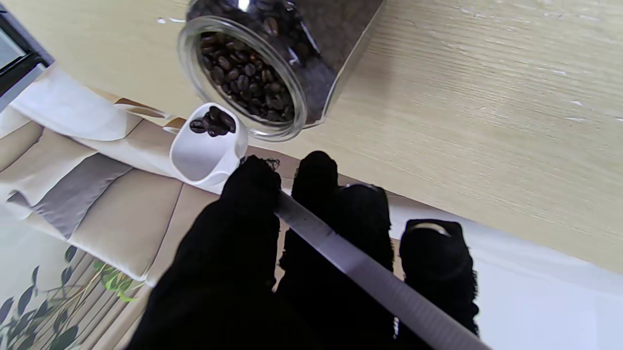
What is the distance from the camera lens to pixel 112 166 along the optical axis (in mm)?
642

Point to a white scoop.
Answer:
(207, 145)

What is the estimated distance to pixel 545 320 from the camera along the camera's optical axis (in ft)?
1.109

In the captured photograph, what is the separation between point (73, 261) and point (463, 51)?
0.727 meters

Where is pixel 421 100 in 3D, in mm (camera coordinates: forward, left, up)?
(282, -128, 85)

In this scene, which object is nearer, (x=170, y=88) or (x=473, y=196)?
(x=473, y=196)

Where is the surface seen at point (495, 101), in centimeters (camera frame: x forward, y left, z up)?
(24.7, -18.2, 7.4)

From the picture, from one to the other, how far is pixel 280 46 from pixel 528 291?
1.480 ft

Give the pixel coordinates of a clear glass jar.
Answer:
[273, 62]

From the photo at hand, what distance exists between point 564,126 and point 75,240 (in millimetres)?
792

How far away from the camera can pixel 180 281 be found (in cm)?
6.4

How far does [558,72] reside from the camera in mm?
208

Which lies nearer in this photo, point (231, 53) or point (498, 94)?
point (231, 53)

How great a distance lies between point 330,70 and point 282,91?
32 mm

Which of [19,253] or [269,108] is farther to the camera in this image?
[19,253]

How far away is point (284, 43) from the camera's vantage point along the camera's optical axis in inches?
5.70

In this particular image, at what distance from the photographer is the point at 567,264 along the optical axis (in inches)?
14.61

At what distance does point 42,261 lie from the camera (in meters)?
0.537

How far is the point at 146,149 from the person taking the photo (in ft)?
2.143
